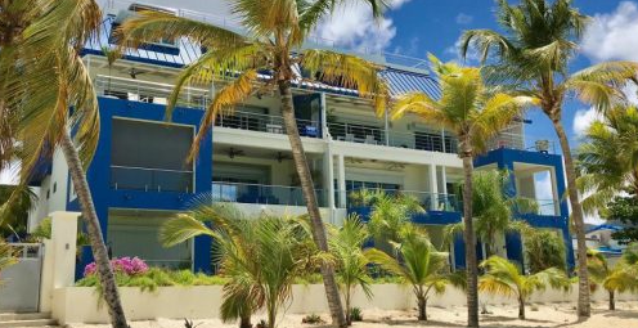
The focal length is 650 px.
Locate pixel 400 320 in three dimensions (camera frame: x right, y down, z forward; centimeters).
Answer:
(198, 381, 1593)

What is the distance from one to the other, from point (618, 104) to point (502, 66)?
311 centimetres

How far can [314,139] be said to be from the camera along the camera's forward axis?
80.7 feet

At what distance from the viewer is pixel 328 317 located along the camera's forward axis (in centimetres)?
1594

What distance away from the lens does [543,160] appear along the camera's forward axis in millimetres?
29118

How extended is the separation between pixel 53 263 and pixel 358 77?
7.54m

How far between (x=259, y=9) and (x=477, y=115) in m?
5.85

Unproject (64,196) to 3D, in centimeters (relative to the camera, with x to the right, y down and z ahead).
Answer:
(-819, 104, 2072)

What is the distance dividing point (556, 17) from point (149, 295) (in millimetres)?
12537

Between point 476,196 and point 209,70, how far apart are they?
12.4 m

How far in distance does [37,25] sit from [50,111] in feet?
3.90

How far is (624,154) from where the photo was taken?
20104 mm

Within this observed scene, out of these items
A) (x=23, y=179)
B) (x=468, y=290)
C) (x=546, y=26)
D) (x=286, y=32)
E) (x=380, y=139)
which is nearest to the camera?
(x=23, y=179)

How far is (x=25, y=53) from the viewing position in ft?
25.7

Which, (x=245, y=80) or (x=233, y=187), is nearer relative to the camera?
(x=245, y=80)

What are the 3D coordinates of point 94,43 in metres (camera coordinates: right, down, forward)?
(-3.99, -2.15, 11.39)

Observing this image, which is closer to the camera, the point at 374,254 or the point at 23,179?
the point at 23,179

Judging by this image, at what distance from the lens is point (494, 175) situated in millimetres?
22412

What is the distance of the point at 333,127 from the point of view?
27.5 meters

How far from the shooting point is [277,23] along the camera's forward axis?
11.1m

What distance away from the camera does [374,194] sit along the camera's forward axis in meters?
22.9

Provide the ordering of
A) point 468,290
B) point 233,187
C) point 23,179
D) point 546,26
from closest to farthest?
point 23,179, point 468,290, point 546,26, point 233,187
